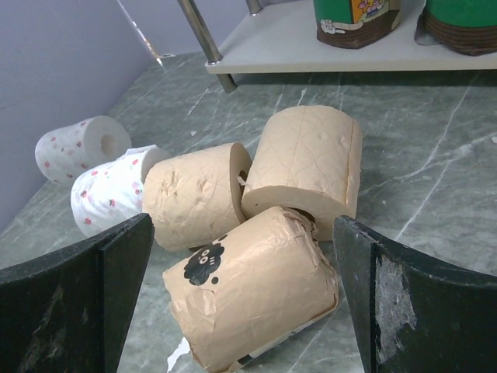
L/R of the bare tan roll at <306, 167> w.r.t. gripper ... right
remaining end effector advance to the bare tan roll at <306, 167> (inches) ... 4.2
